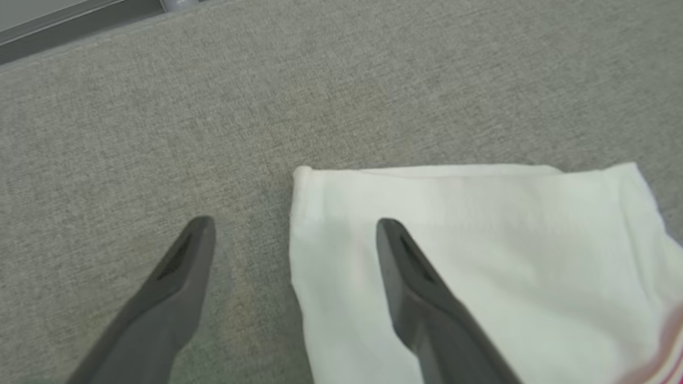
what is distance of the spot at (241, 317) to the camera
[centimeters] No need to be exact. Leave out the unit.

12

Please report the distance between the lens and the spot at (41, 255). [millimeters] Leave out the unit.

111

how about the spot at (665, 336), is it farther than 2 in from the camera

Yes.

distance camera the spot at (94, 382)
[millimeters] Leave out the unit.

55

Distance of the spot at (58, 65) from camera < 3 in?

No.

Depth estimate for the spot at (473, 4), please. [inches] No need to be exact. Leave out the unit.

7

